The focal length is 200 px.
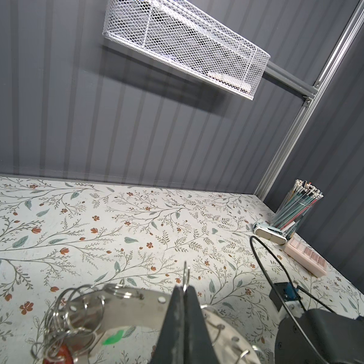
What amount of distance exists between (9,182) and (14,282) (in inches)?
10.59

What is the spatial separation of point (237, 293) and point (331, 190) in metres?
0.548

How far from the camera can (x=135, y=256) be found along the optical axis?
1.430ft

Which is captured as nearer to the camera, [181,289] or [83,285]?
[181,289]

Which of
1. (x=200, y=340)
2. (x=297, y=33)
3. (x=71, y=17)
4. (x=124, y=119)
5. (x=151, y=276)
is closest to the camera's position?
(x=200, y=340)

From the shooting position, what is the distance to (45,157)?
0.558 metres

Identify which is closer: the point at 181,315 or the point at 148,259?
the point at 181,315

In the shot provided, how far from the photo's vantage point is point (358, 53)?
2.290ft

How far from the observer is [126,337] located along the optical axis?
307mm

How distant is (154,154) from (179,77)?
23.3 centimetres

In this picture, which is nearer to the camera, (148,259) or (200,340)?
(200,340)

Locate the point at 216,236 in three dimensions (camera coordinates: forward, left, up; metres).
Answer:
(0.591, -0.099, -0.148)

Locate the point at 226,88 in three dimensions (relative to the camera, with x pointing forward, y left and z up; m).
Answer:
(0.518, -0.113, 0.223)

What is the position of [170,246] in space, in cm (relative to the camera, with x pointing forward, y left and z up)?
(49.5, 2.8, -14.7)

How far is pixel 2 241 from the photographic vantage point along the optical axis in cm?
36.4

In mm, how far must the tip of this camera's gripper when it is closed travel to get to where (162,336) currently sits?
29

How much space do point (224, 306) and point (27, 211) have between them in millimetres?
452

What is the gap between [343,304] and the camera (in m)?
0.535

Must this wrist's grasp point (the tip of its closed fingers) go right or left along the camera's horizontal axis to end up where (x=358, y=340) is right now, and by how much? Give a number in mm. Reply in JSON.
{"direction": "right", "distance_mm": 142}

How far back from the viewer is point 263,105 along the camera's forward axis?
754 millimetres

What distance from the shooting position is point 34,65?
456 mm

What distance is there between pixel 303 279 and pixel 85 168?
0.693 m

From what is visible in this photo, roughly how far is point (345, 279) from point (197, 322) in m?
0.787

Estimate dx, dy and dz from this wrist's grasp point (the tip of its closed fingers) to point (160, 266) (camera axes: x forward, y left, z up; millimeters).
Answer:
(341, 44, -118)

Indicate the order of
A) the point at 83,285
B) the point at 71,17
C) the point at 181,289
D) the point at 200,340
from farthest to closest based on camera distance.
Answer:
the point at 71,17, the point at 83,285, the point at 181,289, the point at 200,340

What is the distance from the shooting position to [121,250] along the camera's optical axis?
17.27 inches

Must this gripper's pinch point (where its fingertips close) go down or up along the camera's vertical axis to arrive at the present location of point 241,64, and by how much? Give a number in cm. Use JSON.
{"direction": "up", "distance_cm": 33.2}
